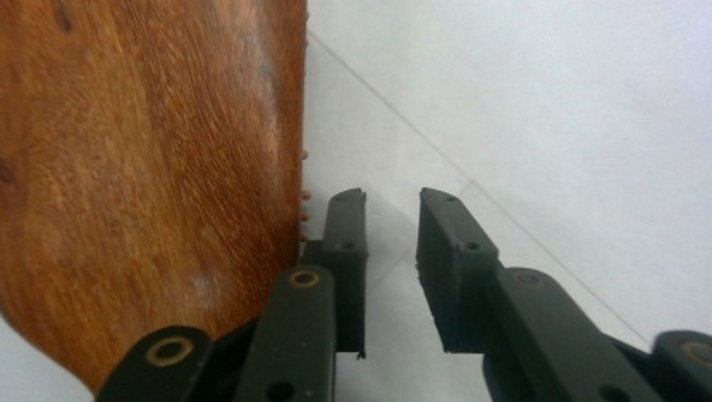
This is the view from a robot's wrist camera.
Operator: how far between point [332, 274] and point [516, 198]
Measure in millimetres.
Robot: Around 85 millimetres
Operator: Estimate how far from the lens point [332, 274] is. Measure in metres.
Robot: Around 0.072 metres
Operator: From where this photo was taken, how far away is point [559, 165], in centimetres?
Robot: Around 13.1 centimetres
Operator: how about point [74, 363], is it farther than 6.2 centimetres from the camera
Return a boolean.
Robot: True
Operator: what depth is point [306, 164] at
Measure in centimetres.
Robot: Around 13.0 centimetres
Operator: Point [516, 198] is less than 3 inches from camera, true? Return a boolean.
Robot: False
